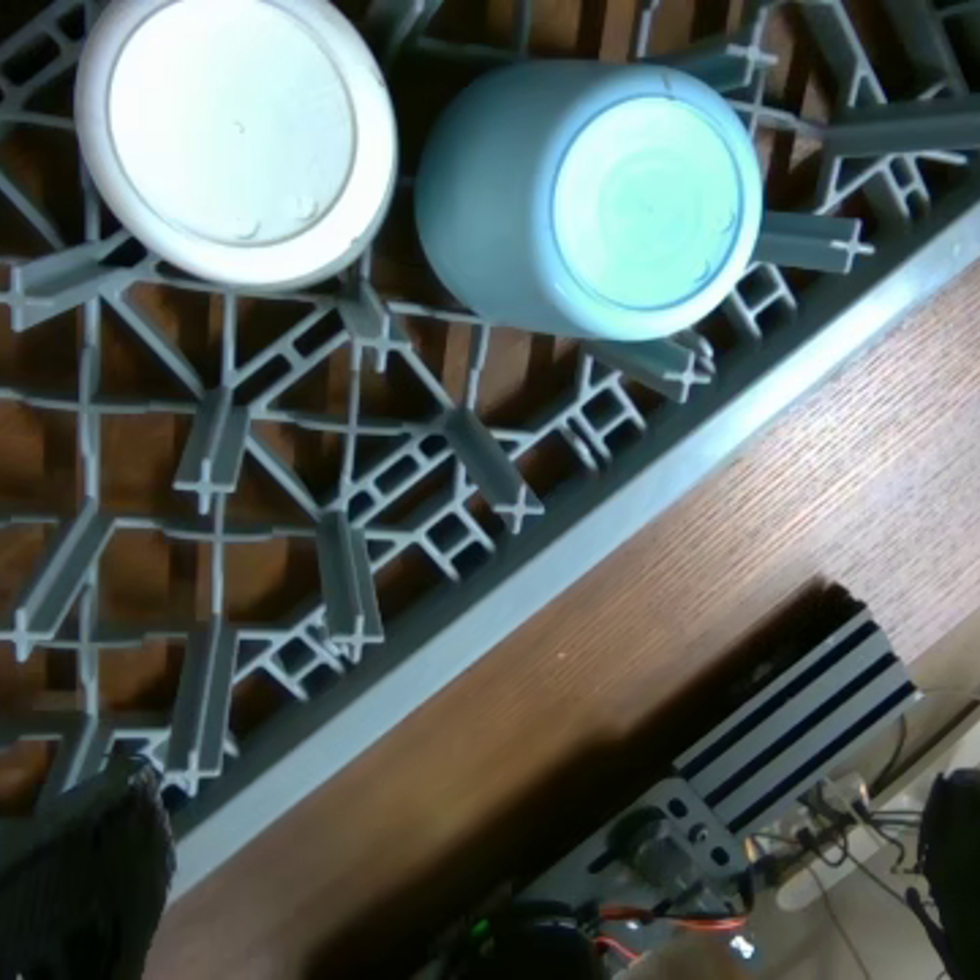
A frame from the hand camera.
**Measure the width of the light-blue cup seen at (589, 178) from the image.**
5.7 cm

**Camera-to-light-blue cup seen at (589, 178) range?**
18.4 cm

